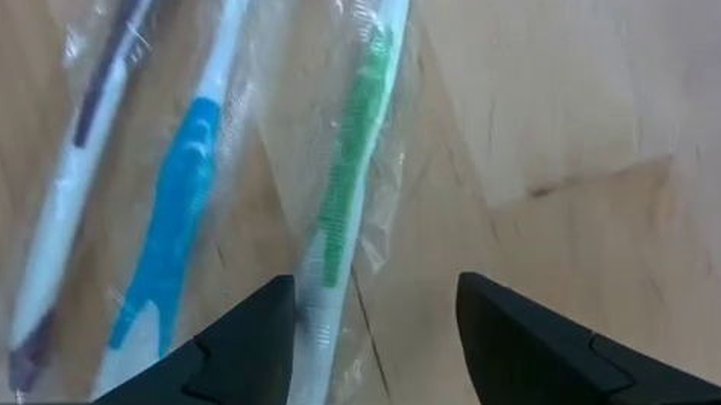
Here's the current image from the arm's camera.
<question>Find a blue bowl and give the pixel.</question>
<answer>Not in frame.</answer>
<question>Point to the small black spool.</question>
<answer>No small black spool in view.</answer>
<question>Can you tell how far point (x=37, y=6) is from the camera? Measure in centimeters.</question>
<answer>12.3</answer>
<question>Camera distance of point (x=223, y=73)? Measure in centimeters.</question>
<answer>11.9</answer>
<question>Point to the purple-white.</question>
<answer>(x=85, y=175)</answer>
